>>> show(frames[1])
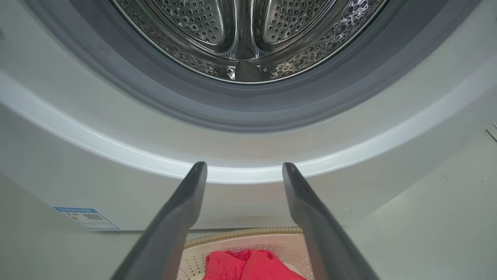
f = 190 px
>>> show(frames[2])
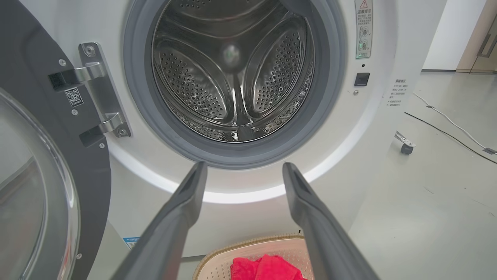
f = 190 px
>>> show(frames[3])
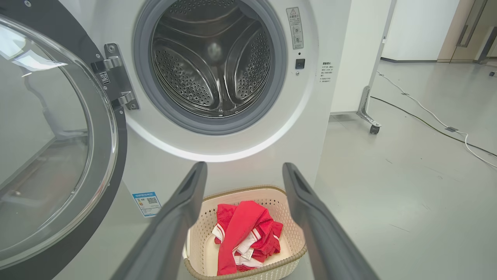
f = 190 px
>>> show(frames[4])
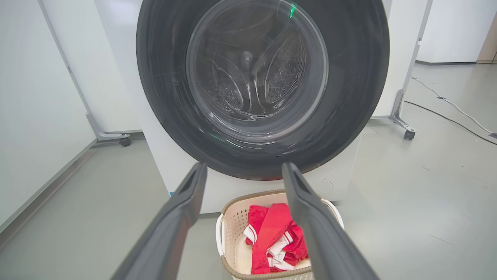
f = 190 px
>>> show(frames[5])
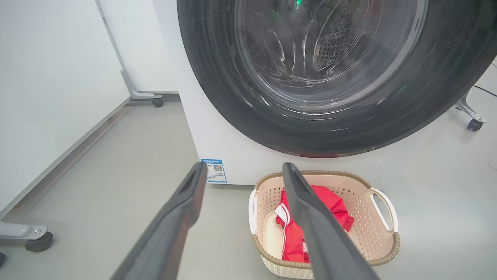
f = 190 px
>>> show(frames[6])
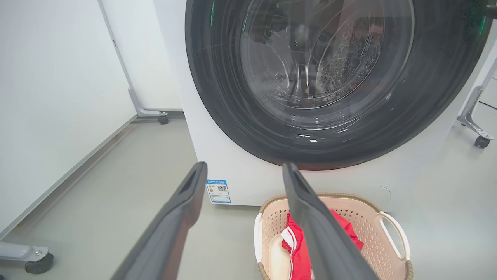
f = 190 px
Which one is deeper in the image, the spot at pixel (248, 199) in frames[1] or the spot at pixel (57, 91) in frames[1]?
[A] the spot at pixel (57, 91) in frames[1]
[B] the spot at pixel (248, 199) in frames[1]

[B]

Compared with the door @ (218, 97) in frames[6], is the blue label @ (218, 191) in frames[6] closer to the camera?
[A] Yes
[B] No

[B]

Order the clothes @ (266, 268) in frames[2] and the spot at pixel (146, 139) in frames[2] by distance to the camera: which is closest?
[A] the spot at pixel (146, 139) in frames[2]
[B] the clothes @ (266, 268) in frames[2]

[A]

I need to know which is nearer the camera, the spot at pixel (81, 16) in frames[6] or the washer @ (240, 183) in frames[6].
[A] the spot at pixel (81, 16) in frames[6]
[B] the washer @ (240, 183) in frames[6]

[B]

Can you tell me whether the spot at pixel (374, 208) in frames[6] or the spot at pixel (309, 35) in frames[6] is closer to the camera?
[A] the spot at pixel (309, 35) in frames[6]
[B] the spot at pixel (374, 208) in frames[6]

[A]

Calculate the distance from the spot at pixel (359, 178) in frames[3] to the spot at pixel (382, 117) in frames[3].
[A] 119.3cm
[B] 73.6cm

[B]

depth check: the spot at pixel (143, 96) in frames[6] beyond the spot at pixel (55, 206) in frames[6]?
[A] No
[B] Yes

[B]

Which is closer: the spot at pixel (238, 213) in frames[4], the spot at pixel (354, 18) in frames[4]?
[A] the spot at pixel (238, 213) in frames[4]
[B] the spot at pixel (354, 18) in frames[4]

[B]

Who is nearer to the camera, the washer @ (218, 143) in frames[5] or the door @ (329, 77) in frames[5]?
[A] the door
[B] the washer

[A]

